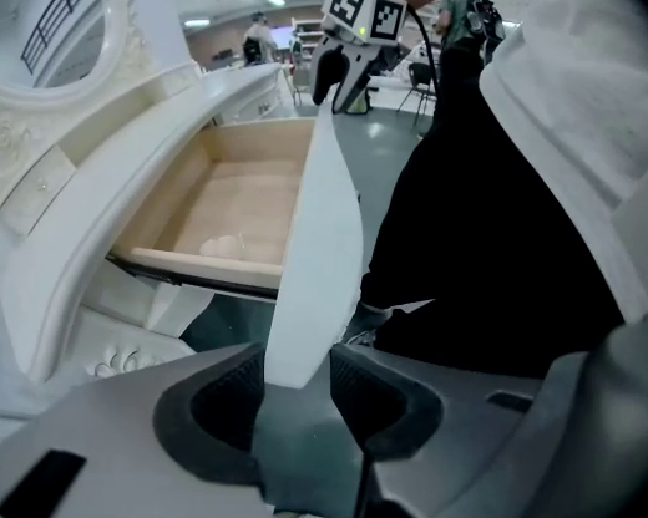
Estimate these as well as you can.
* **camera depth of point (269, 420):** 0.633 m
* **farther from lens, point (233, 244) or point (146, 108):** Point (146, 108)
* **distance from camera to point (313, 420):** 0.646 m
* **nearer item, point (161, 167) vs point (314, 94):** Point (161, 167)
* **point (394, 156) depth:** 1.531 m
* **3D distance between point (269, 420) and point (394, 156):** 2.015 m
